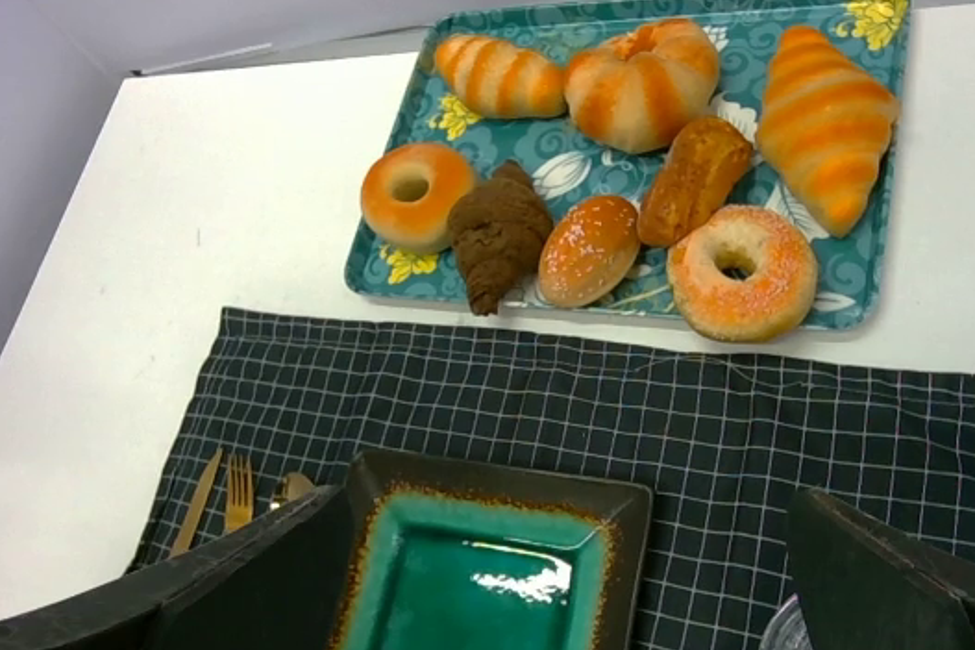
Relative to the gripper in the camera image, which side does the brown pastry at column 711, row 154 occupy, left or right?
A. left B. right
B
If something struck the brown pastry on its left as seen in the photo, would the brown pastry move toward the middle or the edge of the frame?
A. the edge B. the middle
A
